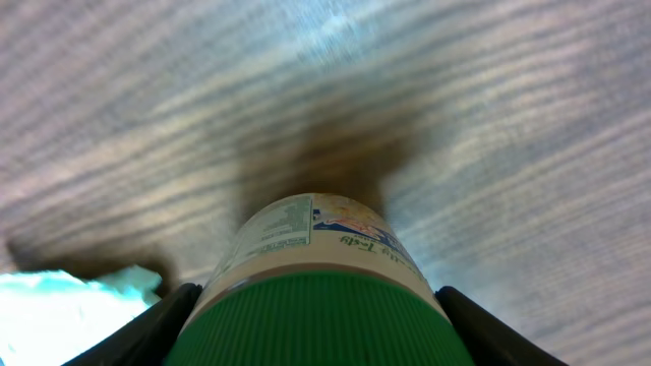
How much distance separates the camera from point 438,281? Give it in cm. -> 14.8 cm
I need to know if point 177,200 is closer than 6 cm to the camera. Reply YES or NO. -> NO
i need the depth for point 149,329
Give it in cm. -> 6.7 cm
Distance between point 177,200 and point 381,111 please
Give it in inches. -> 3.7 in
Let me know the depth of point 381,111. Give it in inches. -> 5.1 in
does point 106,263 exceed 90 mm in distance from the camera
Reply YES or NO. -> YES
